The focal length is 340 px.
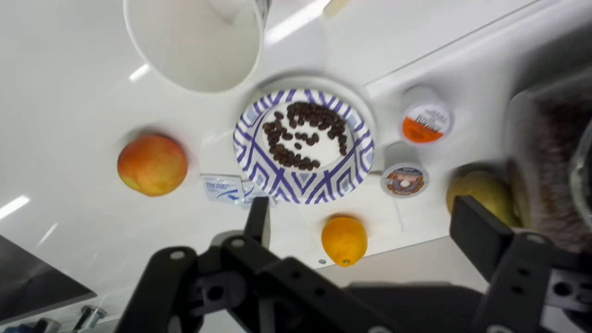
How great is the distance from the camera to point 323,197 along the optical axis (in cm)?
40.3

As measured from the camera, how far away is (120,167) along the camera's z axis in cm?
39.0

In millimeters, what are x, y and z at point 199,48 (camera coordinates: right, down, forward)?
(-77, -93, 263)

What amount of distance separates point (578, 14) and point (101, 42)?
0.44 metres

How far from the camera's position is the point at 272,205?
47.2 cm

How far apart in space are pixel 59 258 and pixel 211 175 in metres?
0.43

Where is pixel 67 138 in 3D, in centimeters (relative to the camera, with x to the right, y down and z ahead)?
(-30.2, -4.0, 44.4)

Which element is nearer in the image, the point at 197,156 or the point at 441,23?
the point at 441,23

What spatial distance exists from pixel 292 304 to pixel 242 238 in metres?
0.04

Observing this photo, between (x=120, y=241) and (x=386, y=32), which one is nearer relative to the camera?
(x=386, y=32)

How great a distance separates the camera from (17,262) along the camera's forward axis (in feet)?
2.31

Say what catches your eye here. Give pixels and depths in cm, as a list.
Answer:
- round paper bowl (319,187): 40.9 cm

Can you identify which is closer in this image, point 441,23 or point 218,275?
point 218,275

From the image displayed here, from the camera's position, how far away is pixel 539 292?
0.08 meters

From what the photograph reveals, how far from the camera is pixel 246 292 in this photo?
0.11 m

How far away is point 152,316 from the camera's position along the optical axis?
84 mm

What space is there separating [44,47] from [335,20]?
12.13 inches

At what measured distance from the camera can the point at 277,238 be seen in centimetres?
52.6
